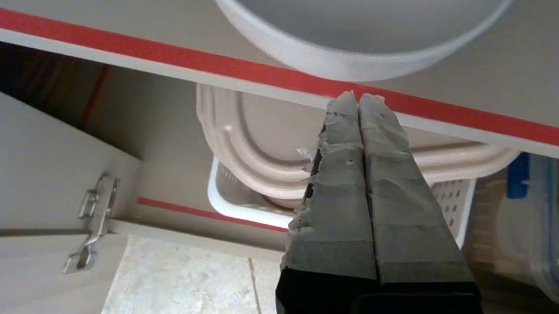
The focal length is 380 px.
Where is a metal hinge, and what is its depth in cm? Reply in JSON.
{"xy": [95, 212], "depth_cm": 43.8}
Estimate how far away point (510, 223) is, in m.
0.43
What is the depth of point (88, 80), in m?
0.58
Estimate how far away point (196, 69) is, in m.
0.17
